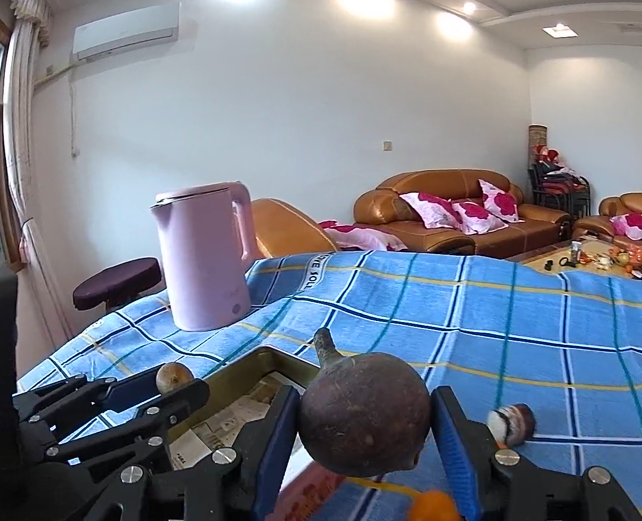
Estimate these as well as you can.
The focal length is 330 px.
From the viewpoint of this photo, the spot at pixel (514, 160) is 3.49 m away.
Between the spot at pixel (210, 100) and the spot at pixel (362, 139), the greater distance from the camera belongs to the spot at pixel (362, 139).
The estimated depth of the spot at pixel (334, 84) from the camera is 2.44 m.
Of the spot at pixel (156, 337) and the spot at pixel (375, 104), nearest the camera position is the spot at pixel (156, 337).
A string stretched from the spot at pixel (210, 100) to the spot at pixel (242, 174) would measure 0.63 m.
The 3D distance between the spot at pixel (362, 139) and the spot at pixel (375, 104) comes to 0.36 m.
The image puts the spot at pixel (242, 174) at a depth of 2.31 m.
